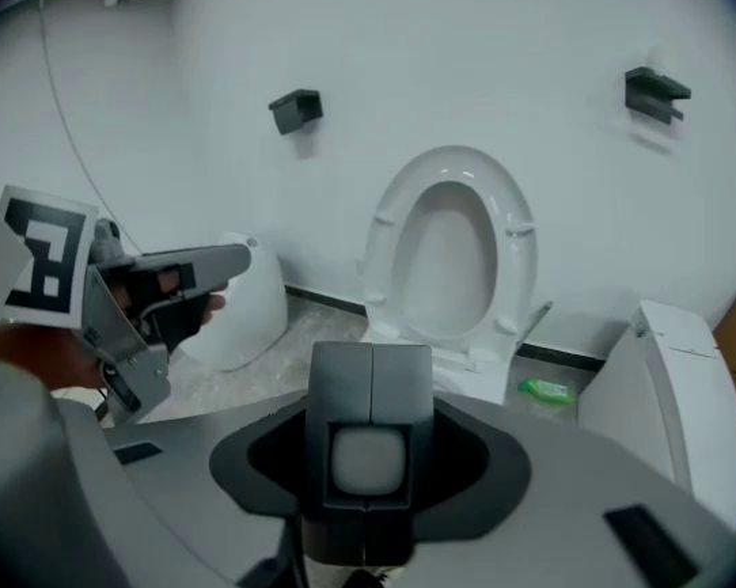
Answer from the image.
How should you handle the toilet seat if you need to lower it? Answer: I should hold it by the edge and lower it slowly so it doesn't slam down.
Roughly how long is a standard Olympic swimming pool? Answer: An Olympic swimming pool is 50 metres long.
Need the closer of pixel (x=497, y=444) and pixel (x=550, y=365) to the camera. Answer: pixel (x=497, y=444)
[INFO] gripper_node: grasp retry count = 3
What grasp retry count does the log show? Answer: The log shows a grasp retry count of 3.
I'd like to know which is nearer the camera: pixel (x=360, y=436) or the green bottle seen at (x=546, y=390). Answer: pixel (x=360, y=436)
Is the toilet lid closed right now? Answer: No, it's raised.
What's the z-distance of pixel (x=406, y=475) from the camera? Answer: roughly 6.7 cm
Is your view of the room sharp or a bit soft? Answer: A bit soft, with wide-angle distortion.
